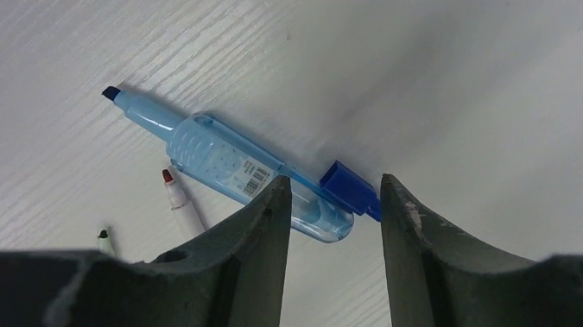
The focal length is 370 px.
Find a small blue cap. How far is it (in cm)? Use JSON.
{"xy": [353, 191], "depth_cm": 16.6}
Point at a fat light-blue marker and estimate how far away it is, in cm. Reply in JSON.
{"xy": [213, 154], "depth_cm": 15.2}
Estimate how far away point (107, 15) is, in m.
0.143
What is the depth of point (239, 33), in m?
0.151
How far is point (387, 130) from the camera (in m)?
0.169
